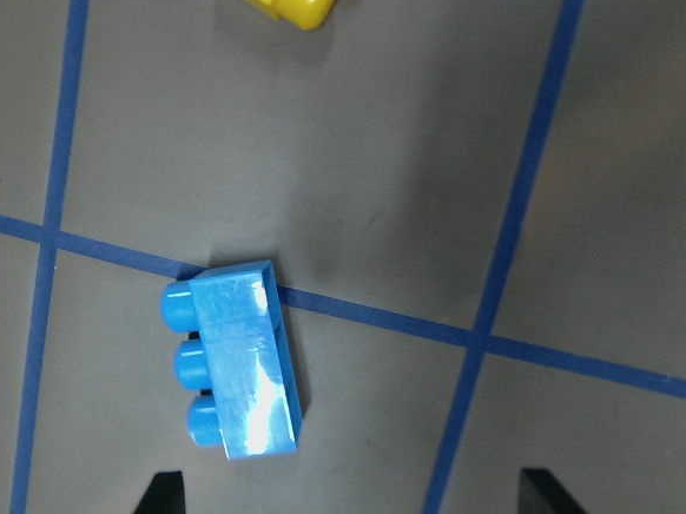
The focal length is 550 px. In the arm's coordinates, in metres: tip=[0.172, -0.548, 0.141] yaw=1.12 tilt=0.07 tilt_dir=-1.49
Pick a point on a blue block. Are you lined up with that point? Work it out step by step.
Blue block: pixel (239, 360)
Going straight down, the gripper lands at: (352, 348)
Gap right in the image: about -0.055 m
Gap up in the image: about 0.005 m (measured parallel to the ground, though from here the point appears below the landing spot)
Image right, in the arm's axes = (cos(yaw), sin(yaw)) = (cos(1.12), sin(1.12)) = (0.436, 0.900)
Image up, in the arm's axes = (-sin(yaw), cos(yaw)) = (-0.900, 0.436)
Move = gap right * image right + gap up * image up = -0.055 * (0.436, 0.900) + 0.005 * (-0.900, 0.436) = (-0.028, -0.047) m
New position = tip + move = (0.172, -0.548) + (-0.028, -0.047) = (0.144, -0.595) m
Distance to move = sqrt((-0.028)^2 + (-0.047)^2) = 0.055 m
Lined up (within 0.02 m)? 0.055 >= 0.02, so no
